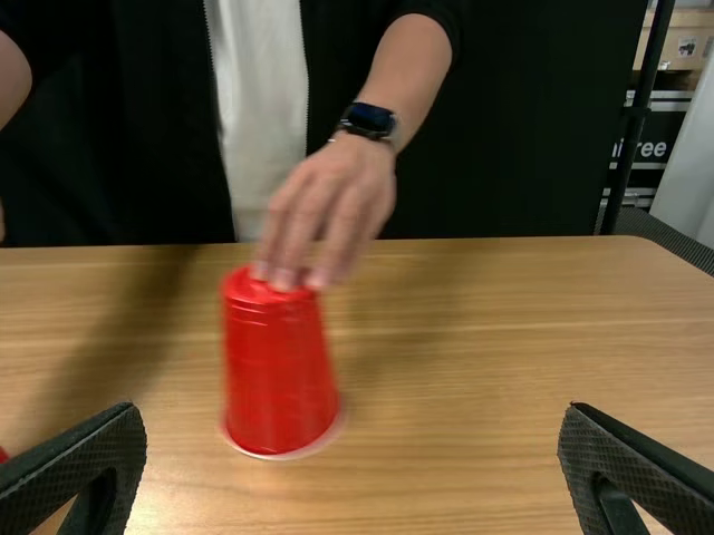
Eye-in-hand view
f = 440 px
The spot at pixel x=581, y=198 vs the spot at pixel x=213, y=266: is the first one farther from the camera?
A: Yes B: No
A
The spot at pixel x=295, y=110 vs the spot at pixel x=321, y=272: is the first one farther from the camera?
A: No B: Yes
B
The spot at pixel x=288, y=485 vs the spot at pixel x=445, y=50: is the first one farther from the camera?
A: Yes B: No
B
How far does the camera sit from the spot at pixel x=639, y=295?
A: 121 mm B: 307 mm C: 489 mm D: 192 mm
C
Let me check the distance from the spot at pixel x=213, y=266 to the spot at pixel x=581, y=198.
A: 2259 mm B: 820 mm C: 1361 mm D: 3749 mm
B
Checking: how far is the spot at pixel x=639, y=295 from the spot at pixel x=321, y=272?
A: 652 mm B: 406 mm
B
Distance of the spot at pixel x=288, y=485 relative to the spot at pixel x=295, y=110?
A: 476 mm B: 275 mm
A
